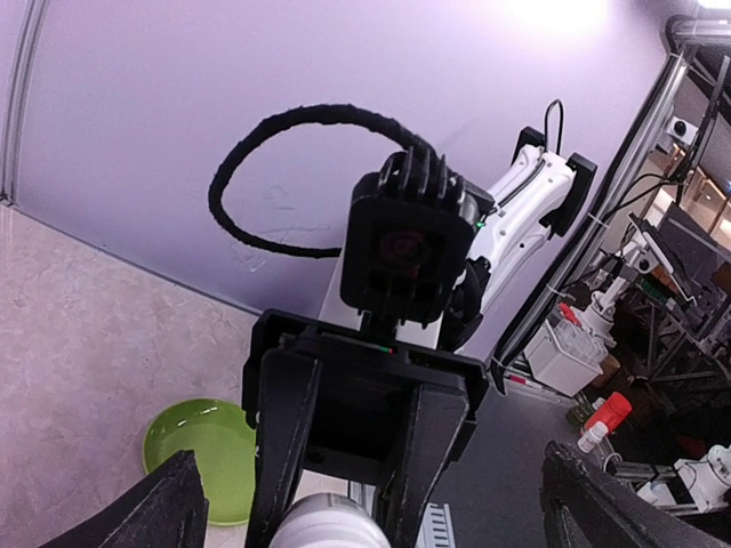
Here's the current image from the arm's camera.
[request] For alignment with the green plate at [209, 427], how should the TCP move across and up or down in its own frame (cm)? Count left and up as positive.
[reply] (16.9, -23.2)
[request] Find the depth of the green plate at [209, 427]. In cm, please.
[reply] 39.1
